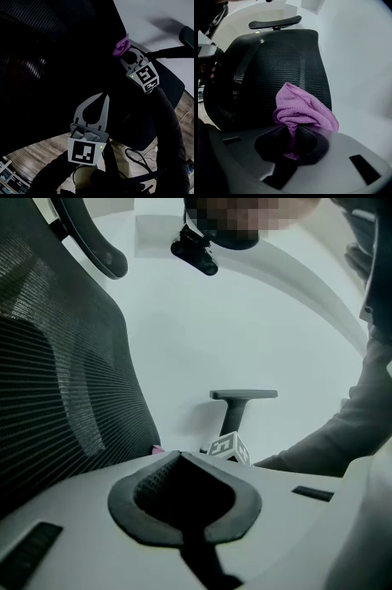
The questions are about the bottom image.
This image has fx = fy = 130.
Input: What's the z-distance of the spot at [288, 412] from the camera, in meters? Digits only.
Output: 0.541
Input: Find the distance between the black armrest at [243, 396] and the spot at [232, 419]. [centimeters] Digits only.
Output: 7.9
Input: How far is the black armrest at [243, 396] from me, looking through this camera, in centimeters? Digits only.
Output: 37.5
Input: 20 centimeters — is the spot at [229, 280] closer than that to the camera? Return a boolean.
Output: false
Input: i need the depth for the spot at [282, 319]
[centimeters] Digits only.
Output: 52.2
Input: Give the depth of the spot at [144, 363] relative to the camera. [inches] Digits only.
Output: 15.9
